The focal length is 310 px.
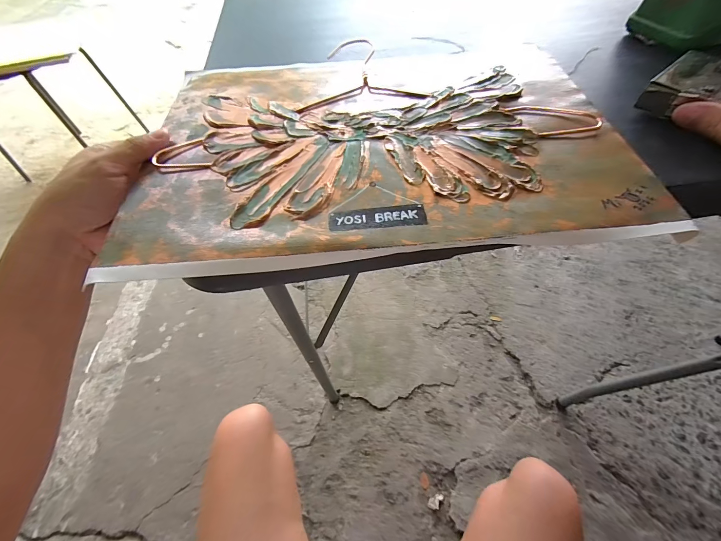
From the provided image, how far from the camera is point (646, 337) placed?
0.901m

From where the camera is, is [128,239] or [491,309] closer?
[128,239]

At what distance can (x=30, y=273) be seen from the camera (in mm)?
238

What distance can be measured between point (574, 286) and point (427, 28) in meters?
0.924

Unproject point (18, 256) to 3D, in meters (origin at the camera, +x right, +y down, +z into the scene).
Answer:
(-0.254, -0.010, 0.234)

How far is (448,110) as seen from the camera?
0.911 feet

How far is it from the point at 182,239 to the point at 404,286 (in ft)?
2.849

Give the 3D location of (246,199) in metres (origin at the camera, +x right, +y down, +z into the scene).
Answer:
(-0.086, -0.054, 0.236)

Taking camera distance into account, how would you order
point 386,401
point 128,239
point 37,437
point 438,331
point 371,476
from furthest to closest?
point 438,331
point 386,401
point 371,476
point 37,437
point 128,239

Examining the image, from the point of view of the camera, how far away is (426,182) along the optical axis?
0.766 feet

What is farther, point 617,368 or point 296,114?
point 617,368

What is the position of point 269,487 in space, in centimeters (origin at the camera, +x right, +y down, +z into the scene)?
(-13.4, 32.0, 46.5)

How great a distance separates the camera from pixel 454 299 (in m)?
1.003

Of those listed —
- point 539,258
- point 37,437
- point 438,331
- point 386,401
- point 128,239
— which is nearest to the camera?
point 128,239

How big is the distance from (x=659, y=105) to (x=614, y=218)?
5.91 inches

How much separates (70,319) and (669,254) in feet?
4.963

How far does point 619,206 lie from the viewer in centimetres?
20.9

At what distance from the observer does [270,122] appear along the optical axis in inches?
11.25

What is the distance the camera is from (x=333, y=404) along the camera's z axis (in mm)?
846

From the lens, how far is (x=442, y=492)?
2.393ft

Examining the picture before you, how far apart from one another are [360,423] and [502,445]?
1.152 ft

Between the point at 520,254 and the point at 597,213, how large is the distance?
99.0 centimetres

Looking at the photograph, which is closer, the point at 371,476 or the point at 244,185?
the point at 244,185
